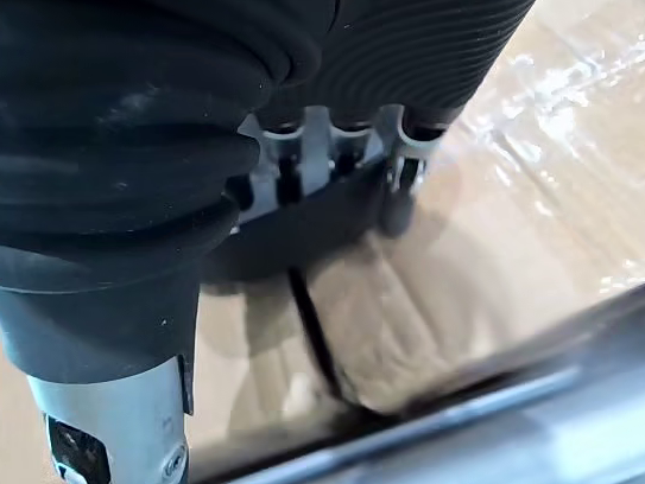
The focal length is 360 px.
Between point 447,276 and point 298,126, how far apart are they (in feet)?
0.293

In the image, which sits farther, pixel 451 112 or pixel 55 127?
pixel 451 112

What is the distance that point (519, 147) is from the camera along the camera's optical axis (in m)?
0.180

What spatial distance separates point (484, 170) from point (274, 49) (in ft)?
0.489

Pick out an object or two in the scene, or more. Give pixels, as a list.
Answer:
- dark shell (293, 222)

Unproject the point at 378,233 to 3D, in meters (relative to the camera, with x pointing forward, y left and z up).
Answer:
(0.171, -0.026, 0.004)

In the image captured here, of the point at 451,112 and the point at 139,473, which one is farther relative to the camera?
the point at 451,112

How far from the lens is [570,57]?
0.651 ft

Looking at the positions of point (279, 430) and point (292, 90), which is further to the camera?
point (279, 430)

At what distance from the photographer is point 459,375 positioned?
0.149 m

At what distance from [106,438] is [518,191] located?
0.581 feet

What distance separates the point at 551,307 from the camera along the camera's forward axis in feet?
0.486

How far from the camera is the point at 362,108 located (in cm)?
9.1

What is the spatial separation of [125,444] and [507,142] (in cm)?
19.2

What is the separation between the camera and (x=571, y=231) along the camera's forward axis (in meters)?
0.160

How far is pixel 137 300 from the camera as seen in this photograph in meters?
0.059

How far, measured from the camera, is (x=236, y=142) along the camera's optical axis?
57mm

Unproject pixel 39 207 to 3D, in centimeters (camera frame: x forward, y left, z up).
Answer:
(4.6, 3.7, 0.5)
